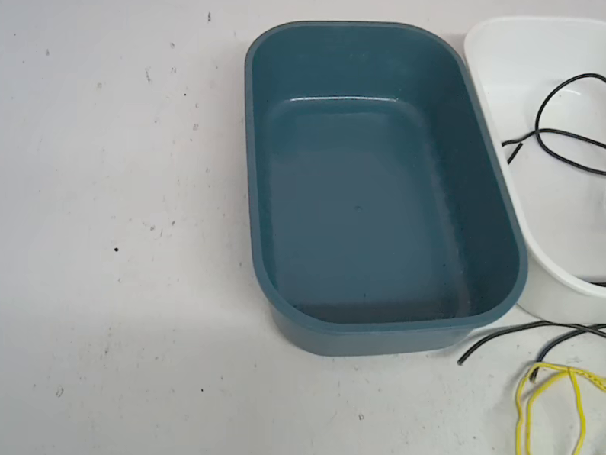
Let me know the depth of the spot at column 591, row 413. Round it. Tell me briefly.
About 13 inches.
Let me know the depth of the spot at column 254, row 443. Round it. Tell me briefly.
About 12 inches.
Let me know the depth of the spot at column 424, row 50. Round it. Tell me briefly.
About 16 inches.
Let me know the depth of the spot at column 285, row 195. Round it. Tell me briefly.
About 16 inches.
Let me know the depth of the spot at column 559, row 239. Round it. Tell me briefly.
About 16 inches.
